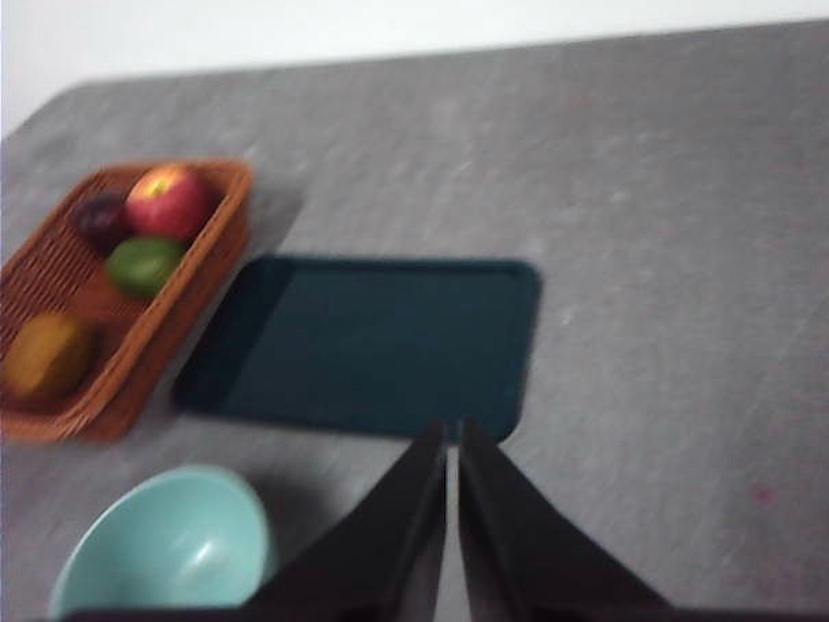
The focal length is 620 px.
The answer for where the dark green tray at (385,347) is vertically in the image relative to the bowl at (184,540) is up.
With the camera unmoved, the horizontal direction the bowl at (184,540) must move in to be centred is right.
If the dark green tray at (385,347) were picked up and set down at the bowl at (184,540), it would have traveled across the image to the left.
